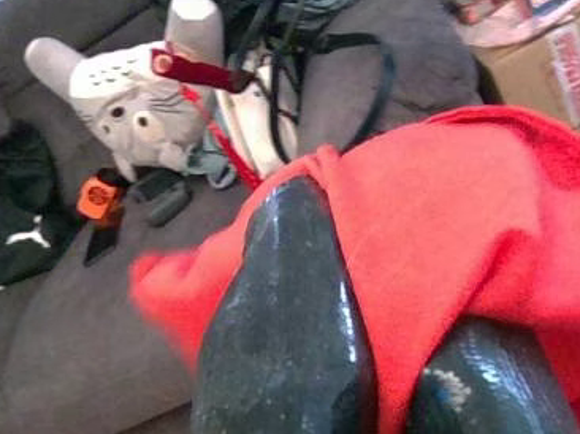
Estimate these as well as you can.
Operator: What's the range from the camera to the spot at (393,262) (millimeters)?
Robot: 62 millimeters
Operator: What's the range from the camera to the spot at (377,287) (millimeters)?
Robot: 61 millimeters
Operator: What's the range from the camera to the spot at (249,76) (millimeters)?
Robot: 1007 millimeters
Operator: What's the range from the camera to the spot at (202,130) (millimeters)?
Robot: 1174 millimeters
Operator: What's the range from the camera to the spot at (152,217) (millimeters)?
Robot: 1146 millimeters
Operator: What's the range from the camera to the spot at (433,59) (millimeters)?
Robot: 831 millimeters
